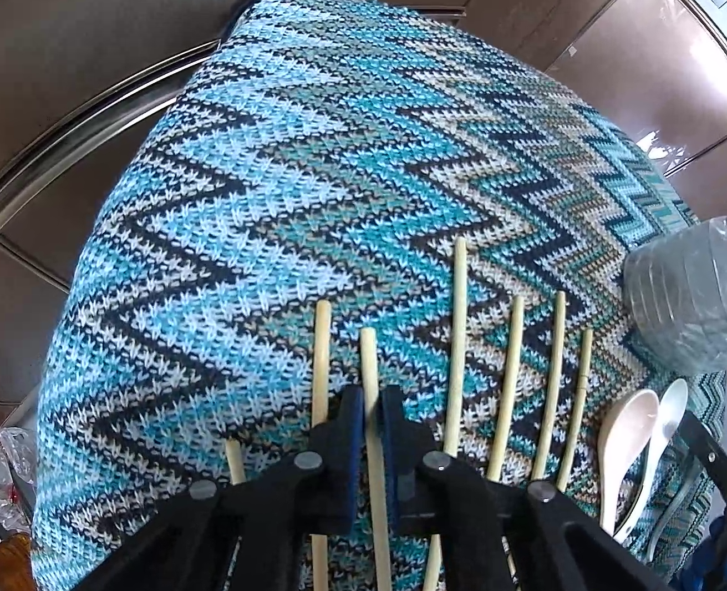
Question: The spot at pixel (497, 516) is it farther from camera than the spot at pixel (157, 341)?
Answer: no

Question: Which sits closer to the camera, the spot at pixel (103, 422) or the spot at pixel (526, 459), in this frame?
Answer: The closer one is the spot at pixel (103, 422).

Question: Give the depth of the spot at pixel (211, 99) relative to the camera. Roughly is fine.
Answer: Depth: 138 mm.

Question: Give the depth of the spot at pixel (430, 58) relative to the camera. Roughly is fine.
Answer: Depth: 187 mm.

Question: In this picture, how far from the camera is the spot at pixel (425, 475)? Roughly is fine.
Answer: 72 mm from the camera.

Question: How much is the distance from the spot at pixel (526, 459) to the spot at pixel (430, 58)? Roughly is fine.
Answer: My estimate is 245 mm.

